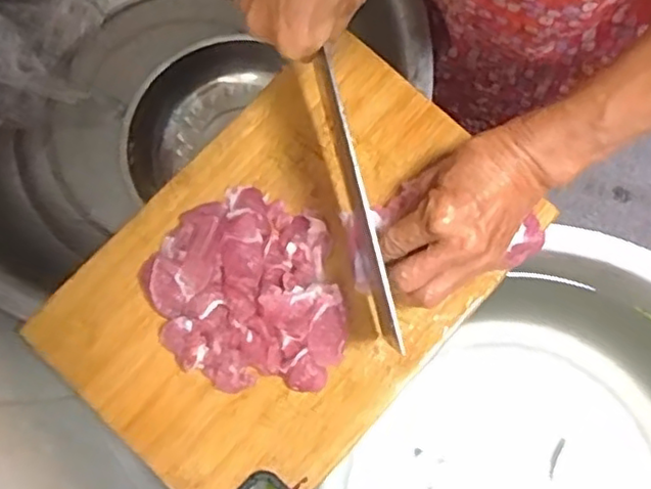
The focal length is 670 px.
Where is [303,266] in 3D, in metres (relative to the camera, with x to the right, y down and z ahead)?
(-0.015, 0.015, 0.467)

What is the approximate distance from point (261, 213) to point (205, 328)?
0.092 meters

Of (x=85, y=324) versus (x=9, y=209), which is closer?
(x=85, y=324)

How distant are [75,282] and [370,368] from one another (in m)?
0.217

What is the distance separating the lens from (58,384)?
550 mm

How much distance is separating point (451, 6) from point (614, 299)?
267mm

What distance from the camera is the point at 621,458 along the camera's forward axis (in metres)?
0.550

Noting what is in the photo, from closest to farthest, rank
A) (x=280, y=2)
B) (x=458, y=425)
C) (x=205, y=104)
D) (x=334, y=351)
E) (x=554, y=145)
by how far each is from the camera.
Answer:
(x=280, y=2) < (x=554, y=145) < (x=334, y=351) < (x=458, y=425) < (x=205, y=104)

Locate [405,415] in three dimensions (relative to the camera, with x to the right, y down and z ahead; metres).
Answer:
(0.068, 0.146, 0.571)

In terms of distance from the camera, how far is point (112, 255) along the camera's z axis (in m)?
0.489

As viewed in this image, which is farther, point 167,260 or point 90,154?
point 90,154

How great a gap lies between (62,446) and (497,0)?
0.431m

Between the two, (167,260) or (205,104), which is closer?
(167,260)

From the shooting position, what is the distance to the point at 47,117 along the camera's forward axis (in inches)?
25.63

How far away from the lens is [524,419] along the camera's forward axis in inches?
22.48

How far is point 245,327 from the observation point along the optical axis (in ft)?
1.494

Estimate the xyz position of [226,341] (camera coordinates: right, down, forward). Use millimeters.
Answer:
(-66, 65, 455)

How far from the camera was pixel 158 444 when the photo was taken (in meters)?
0.470

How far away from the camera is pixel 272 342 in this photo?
45.1 centimetres

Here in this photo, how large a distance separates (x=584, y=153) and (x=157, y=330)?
0.307 metres

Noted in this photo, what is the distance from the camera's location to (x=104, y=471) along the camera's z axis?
540mm

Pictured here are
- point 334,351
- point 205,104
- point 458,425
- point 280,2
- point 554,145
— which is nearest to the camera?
point 280,2

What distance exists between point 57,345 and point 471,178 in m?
0.305
